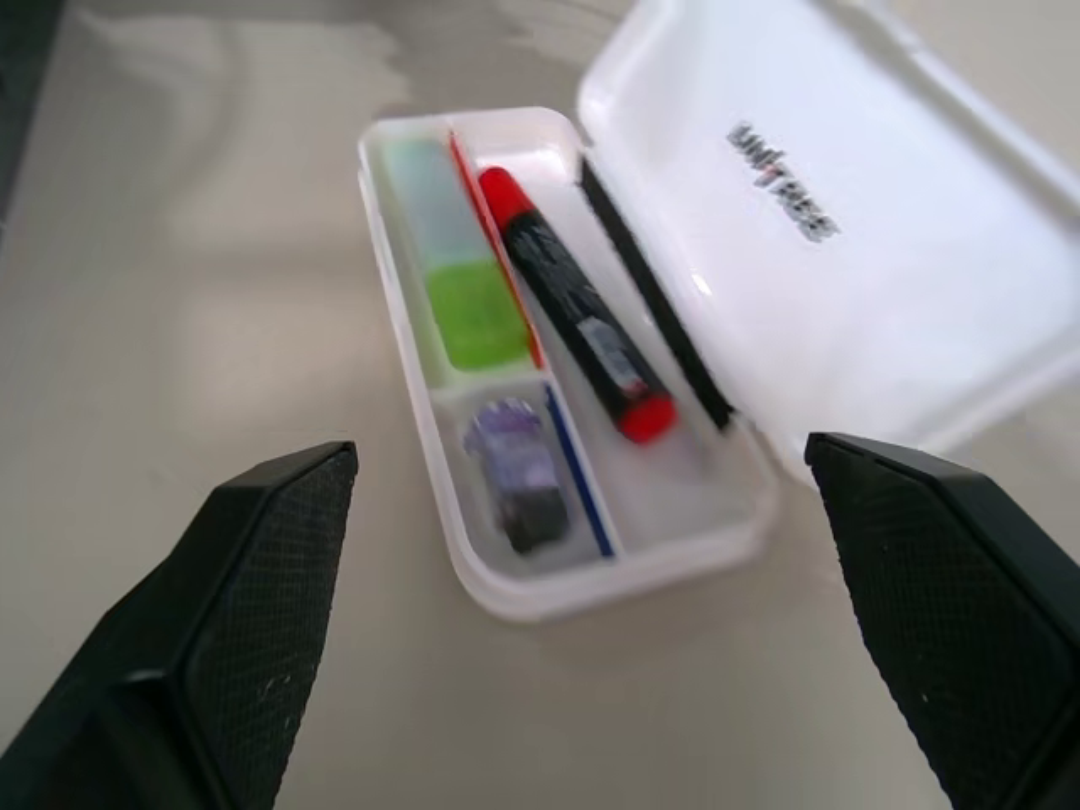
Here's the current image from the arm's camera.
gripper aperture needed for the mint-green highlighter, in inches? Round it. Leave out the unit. 1
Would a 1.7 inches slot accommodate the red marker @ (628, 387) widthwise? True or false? True.
